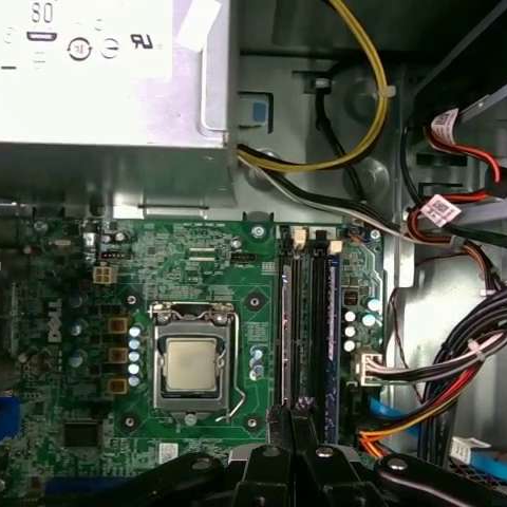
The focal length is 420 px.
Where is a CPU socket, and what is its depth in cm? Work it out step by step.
Pixel: (195, 333)
Edge pixels: (194, 303), (194, 412)
Size in the image = 412 - 303 = 109 px
True size: about 6.6 cm
Distance = focal length * true size / size in the image = 420 * 6.6 / 109 = 25.4 cm
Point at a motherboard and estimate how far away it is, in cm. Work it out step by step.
Pixel: (157, 333)
Edge pixels: (13, 358), (355, 352)
Size in the image = sqrt((355 - 13)^2 + (358 - 352)^2) = 342 px
True size: about 20.8 cm
Distance = focal length * true size / size in the image = 420 * 20.8 / 342 = 25.5 cm
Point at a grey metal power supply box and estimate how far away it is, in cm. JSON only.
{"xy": [76, 100], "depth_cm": 11.5}
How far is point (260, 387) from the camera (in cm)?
26.0
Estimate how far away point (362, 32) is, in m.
0.186
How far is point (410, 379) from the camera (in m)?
0.220
